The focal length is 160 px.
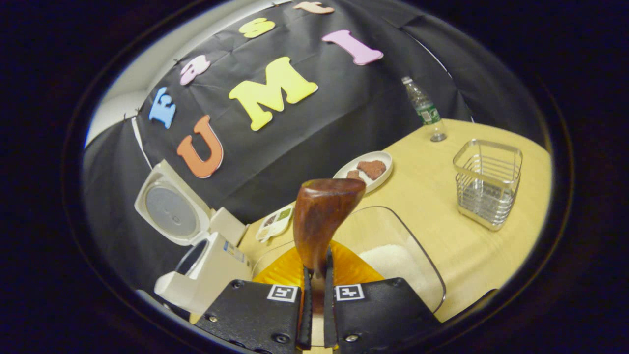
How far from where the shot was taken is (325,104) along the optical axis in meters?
0.57

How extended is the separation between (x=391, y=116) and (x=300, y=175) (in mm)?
496

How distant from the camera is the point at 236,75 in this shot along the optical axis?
51.7 cm

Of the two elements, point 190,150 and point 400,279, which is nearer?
point 400,279

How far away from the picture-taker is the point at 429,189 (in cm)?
25.5

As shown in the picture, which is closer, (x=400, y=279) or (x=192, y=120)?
(x=400, y=279)

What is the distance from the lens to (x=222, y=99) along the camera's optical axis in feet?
1.83

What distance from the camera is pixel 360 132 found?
603 mm

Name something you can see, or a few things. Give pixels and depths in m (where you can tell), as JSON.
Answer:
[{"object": "wire chopstick holder", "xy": [488, 183]}, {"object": "white plate", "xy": [366, 170], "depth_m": 0.458}, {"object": "clear container", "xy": [417, 260]}, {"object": "wooden spoon", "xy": [321, 216], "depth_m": 0.071}, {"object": "plastic bottle", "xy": [425, 109], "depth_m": 0.305}, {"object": "small tray", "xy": [275, 222], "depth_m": 0.518}]

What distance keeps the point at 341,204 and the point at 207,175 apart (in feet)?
2.65

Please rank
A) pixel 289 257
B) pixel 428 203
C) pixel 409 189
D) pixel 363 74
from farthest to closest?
pixel 363 74 → pixel 409 189 → pixel 428 203 → pixel 289 257

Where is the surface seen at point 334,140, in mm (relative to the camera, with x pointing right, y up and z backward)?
(82, 181, -618)

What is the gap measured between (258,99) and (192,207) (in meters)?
0.56

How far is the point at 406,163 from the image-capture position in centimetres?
39.0

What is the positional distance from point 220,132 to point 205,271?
66.8 centimetres

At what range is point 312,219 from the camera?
0.237ft

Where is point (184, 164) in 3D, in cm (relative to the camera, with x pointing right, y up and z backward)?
(-70.4, 9.6, -62.8)

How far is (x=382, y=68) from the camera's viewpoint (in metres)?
0.48
